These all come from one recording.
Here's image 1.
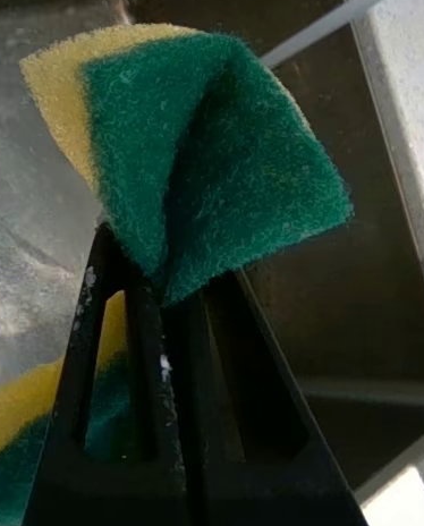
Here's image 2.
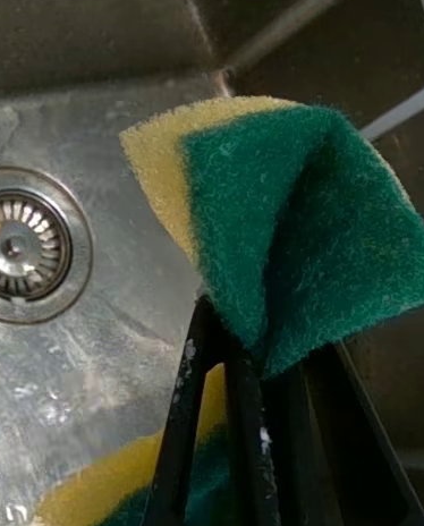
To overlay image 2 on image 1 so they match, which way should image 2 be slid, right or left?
left

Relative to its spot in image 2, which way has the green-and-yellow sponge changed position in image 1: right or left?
left

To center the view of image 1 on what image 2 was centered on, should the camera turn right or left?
left

